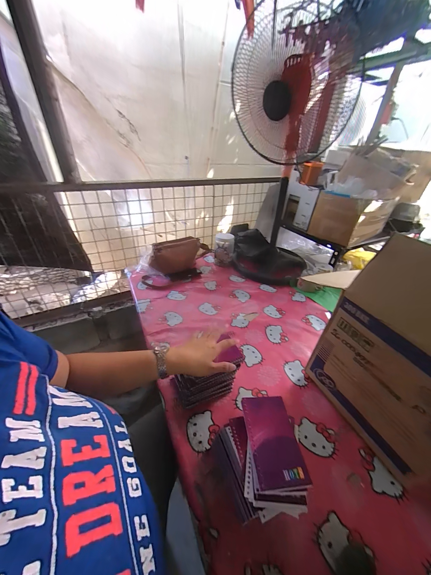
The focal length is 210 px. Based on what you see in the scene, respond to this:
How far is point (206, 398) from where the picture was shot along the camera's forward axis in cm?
54.4

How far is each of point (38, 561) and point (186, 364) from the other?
11.04 inches

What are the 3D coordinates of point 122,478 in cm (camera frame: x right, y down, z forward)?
(-9.7, 19.9, 22.3)

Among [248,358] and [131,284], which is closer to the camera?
[248,358]

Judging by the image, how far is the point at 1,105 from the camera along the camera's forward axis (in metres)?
0.74

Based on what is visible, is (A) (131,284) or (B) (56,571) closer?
(B) (56,571)

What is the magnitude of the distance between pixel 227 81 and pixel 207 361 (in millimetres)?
2492

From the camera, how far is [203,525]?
0.38m

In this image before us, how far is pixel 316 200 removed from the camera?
1073mm

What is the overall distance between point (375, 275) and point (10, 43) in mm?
1842

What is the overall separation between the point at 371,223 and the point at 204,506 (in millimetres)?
1199

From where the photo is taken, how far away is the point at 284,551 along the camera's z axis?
361 millimetres

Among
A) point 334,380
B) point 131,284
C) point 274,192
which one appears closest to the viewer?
point 334,380

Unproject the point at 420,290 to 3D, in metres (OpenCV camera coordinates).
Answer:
(0.372, 0.006, 0.388)

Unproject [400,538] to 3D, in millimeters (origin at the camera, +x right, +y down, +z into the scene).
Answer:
(321, 433, 369)

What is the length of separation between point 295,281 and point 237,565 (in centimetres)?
87.1

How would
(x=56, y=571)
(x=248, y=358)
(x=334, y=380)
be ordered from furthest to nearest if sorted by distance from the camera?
(x=248, y=358) > (x=334, y=380) > (x=56, y=571)

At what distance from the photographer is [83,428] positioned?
0.23 m

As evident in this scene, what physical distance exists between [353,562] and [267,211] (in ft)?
4.38

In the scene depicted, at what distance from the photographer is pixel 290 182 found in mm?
1171

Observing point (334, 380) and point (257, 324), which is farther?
point (257, 324)

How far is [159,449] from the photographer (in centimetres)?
54.4

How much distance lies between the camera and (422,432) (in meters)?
0.37
